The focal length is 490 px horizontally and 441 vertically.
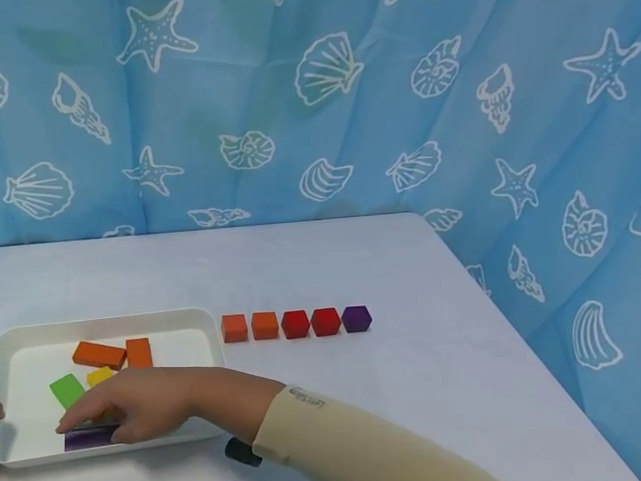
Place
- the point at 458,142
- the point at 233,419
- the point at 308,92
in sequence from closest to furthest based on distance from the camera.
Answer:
the point at 233,419
the point at 308,92
the point at 458,142

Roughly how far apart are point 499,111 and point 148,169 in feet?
1.76

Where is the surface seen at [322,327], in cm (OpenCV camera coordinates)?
(0.2, 13.3, 67.6)

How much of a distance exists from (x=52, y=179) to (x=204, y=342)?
1.092 ft

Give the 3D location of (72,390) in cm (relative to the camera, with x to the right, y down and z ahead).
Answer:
(-28.6, 19.3, 51.0)

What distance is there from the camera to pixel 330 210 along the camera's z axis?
87.7 cm

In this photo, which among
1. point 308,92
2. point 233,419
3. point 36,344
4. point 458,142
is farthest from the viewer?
point 458,142

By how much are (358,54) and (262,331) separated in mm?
422

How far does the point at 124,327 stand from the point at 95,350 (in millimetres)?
49

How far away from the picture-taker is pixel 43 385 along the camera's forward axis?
0.51 meters

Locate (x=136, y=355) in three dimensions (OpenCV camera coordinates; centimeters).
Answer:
(-23.0, 16.0, 57.3)

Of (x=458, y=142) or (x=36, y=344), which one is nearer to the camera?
(x=36, y=344)

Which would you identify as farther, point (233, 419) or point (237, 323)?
point (237, 323)

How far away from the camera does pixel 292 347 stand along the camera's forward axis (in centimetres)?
65.5

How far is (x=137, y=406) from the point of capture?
417 mm

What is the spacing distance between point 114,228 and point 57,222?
0.09 meters

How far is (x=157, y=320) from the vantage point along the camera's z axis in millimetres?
609

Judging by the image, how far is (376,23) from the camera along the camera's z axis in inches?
26.26

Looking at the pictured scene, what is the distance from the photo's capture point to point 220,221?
0.80 m

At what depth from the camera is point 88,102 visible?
1.896 feet

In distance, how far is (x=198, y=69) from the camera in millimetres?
612

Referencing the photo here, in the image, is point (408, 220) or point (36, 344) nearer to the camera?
point (36, 344)

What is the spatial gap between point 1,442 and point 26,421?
34 mm
